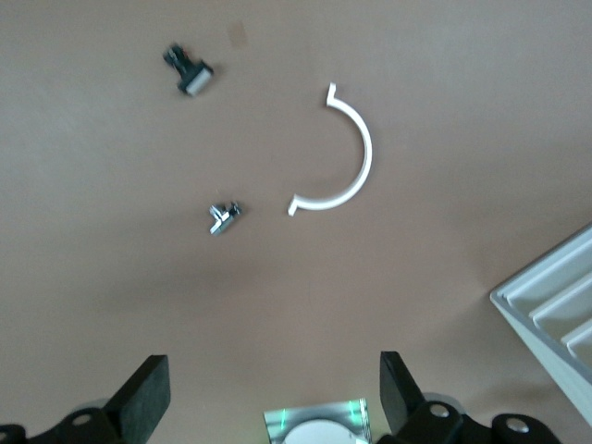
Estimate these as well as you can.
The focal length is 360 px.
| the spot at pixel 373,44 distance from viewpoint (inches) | 19.4 |
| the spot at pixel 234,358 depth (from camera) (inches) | 24.9 |
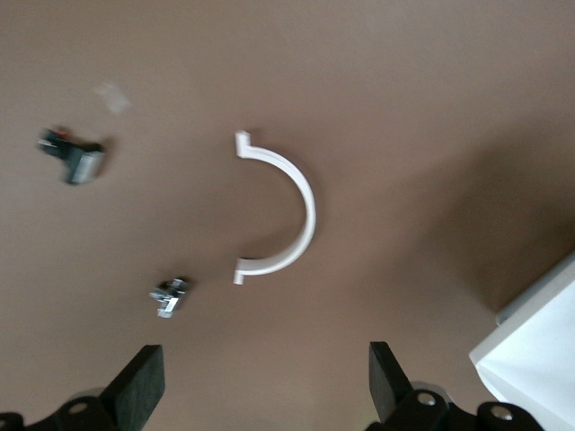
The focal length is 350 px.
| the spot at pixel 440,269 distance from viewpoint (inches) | 18.0 |
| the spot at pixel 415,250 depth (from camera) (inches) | 17.6 |
